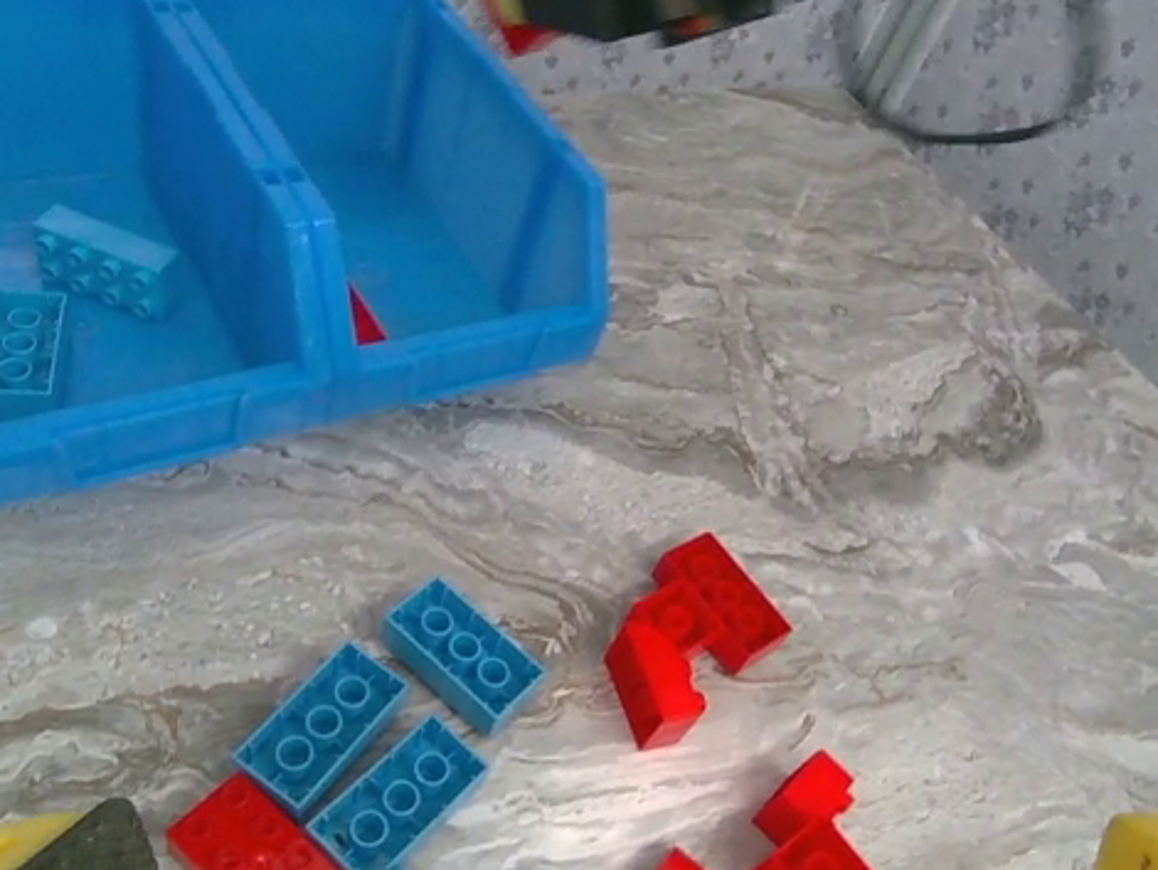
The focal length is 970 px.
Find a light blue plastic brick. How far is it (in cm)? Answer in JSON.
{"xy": [331, 718], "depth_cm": 36.7}
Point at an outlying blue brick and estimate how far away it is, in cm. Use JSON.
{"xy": [407, 792], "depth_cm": 35.8}
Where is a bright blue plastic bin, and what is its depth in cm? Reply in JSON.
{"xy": [309, 131], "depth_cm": 58.3}
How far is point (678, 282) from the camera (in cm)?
63.4
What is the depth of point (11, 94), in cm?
47.2
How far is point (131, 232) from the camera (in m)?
0.47
